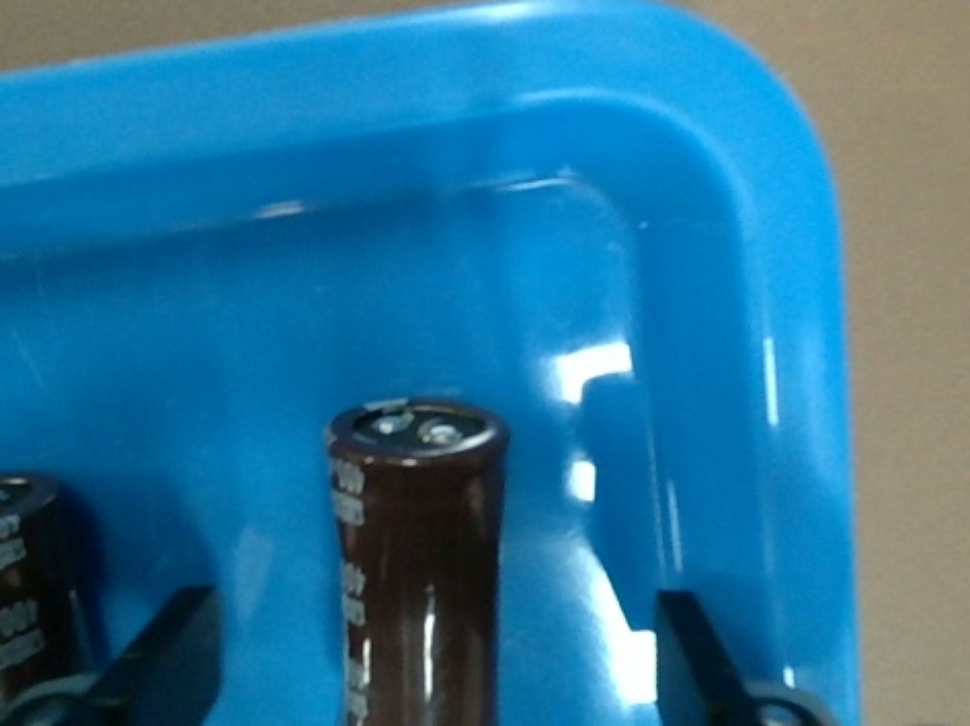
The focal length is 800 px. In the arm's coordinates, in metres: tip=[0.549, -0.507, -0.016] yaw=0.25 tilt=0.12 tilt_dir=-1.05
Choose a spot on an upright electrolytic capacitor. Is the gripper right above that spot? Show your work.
Upright electrolytic capacitor: pixel (419, 606)
Spot straight below the gripper: (436, 637)
Error right in the picture ≈ -0.001 m
Error up in the picture ≈ 0.030 m
Picture right, in the arm's axes = (cos(yaw), sin(yaw)) = (cos(0.25), sin(0.25)) = (0.969, 0.247)
Picture up, in the arm's axes = (-sin(yaw), cos(yaw)) = (-0.247, 0.969)
Move = error right × picture right + error up × picture up = -0.001 × (0.969, 0.247) + 0.030 × (-0.247, 0.969) = (-0.008, 0.029) m
New position = tip + move = (0.549, -0.507) + (-0.008, 0.029) = (0.541, -0.478) m
Length of the move = √((-0.008)² + 0.029²) = 0.030 m
Lined up (within 0.02 m)? 0.030 ≥ 0.02, so no
